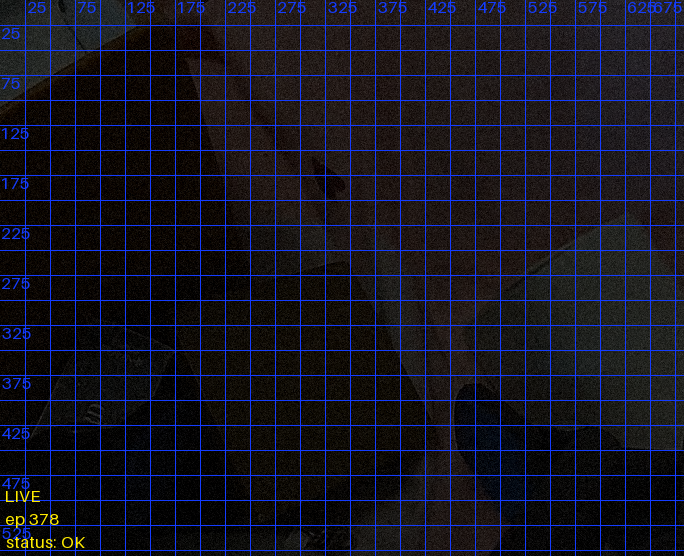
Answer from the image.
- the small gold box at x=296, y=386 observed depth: 163 mm
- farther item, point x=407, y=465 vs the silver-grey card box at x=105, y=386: point x=407, y=465
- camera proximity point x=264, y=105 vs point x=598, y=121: point x=598, y=121
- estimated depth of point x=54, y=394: 135 mm
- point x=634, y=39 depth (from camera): 119 mm
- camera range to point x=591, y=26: 125 mm
